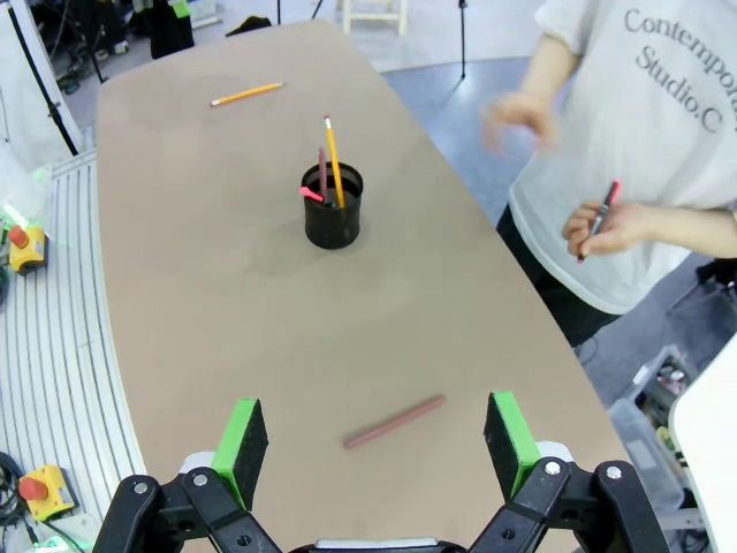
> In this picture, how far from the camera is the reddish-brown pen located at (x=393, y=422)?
49.7 cm.
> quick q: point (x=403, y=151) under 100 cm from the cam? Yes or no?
Yes.
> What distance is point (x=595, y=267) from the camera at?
65.7 cm.
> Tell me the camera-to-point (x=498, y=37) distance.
262.8 cm.
